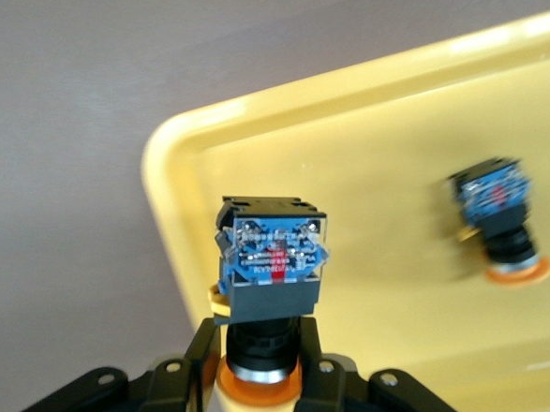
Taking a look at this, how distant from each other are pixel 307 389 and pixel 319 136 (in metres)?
0.17

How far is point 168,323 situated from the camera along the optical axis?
10.94 inches

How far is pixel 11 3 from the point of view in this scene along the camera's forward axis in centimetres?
23.3

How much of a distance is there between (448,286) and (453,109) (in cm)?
12.3

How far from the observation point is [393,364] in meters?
0.27

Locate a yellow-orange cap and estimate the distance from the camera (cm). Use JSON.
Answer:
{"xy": [258, 392], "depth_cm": 13.2}

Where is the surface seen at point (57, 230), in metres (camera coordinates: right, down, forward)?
(-0.158, 0.018, 0.267)

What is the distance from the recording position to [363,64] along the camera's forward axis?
0.20 m

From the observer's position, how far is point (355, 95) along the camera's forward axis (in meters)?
0.21

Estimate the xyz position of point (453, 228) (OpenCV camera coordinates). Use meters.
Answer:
(0.122, 0.015, 0.243)

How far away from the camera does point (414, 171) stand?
0.777 feet

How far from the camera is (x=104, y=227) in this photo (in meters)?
0.26

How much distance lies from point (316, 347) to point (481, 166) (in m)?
0.17

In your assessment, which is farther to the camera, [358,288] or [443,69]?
[358,288]

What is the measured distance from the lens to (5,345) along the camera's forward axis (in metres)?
0.29

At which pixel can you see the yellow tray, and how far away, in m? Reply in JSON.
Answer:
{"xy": [377, 141], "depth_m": 0.234}

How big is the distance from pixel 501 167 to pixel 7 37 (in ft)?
1.05

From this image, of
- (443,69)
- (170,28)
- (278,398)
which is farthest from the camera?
(170,28)

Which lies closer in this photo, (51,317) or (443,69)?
(443,69)
